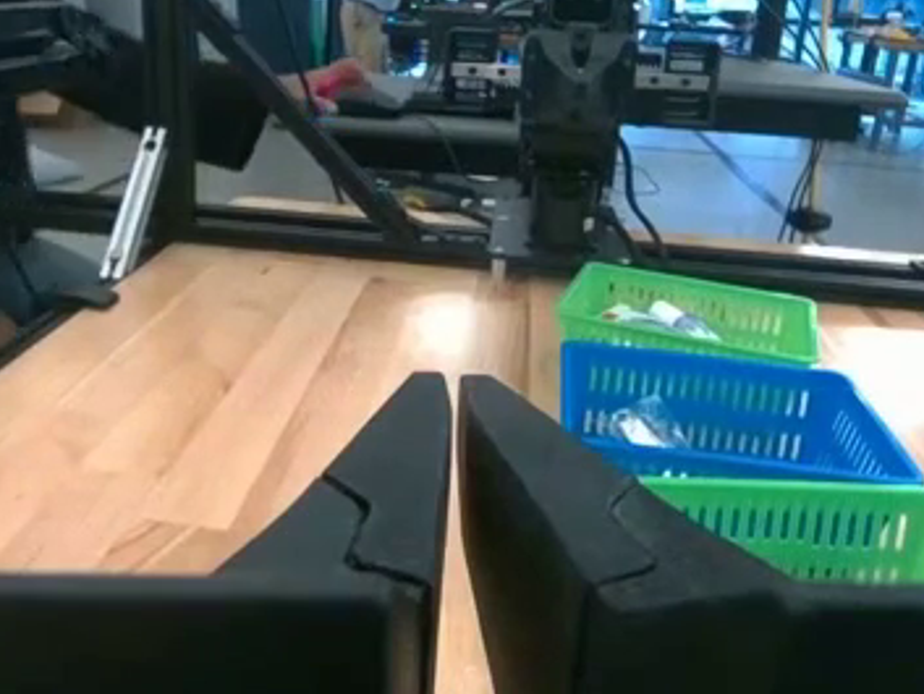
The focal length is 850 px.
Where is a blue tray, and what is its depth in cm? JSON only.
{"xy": [778, 422], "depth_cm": 46.4}
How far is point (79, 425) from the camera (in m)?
0.478
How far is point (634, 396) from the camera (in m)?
0.472
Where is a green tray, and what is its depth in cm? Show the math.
Location: (763, 320)
Edge pixels: (564, 299), (814, 327)
Span in pixels = √((814 - 564)² + (327 - 299)²) = 252 px
Physical span ≈ 16.2 cm
Distance from the camera = focal length × physical span / span in pixels = 850 × 16.2 / 252 = 54.6 cm
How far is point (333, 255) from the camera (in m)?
0.787
